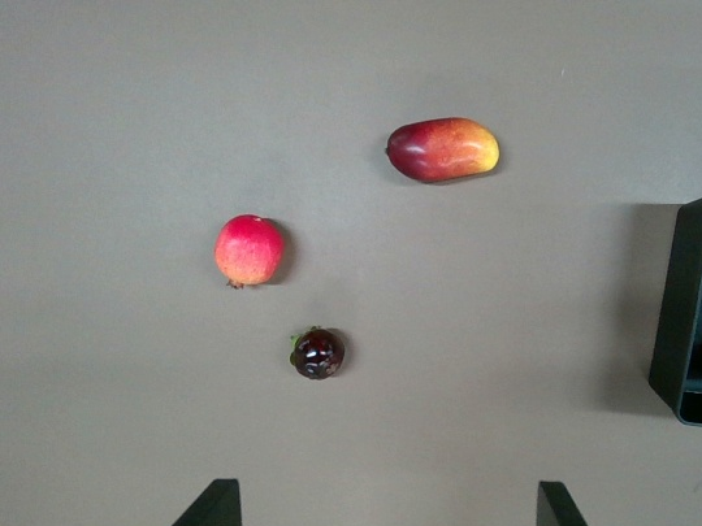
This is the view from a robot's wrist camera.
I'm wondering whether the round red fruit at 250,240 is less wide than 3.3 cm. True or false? False.
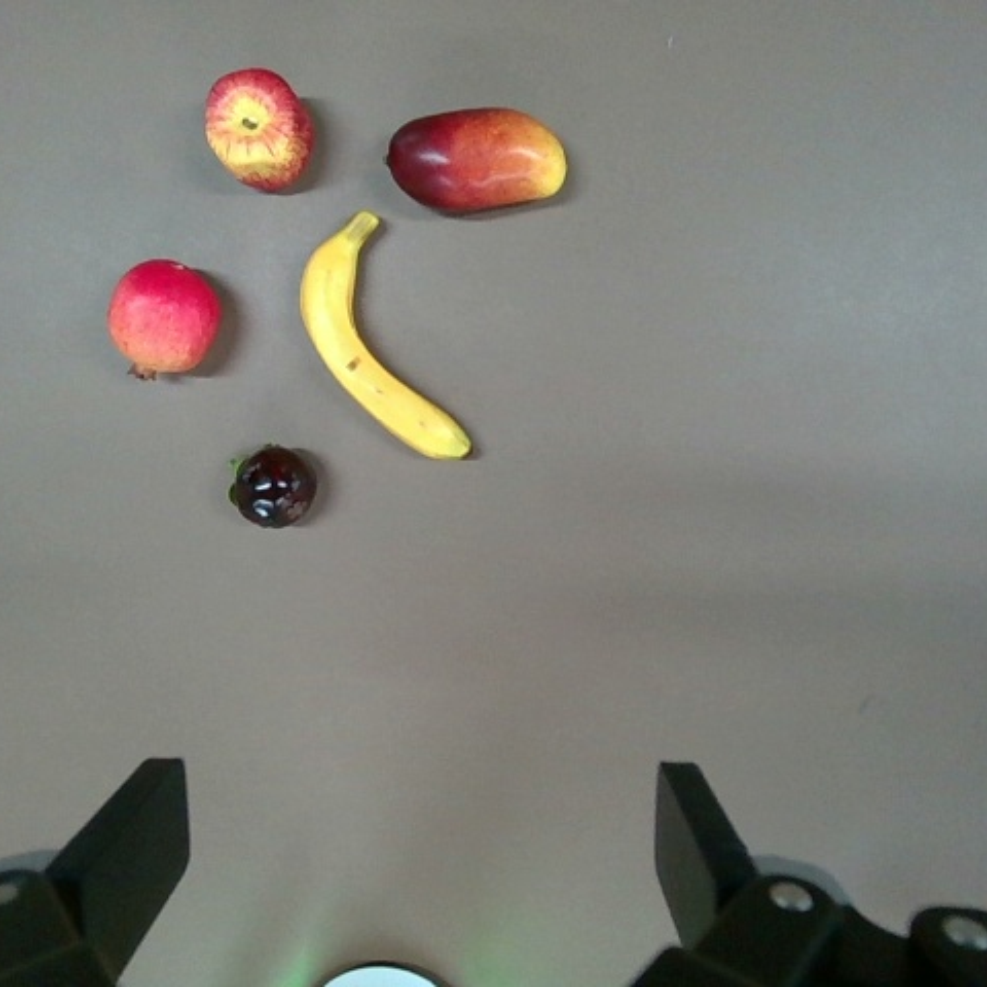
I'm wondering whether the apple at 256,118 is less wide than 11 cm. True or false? True.
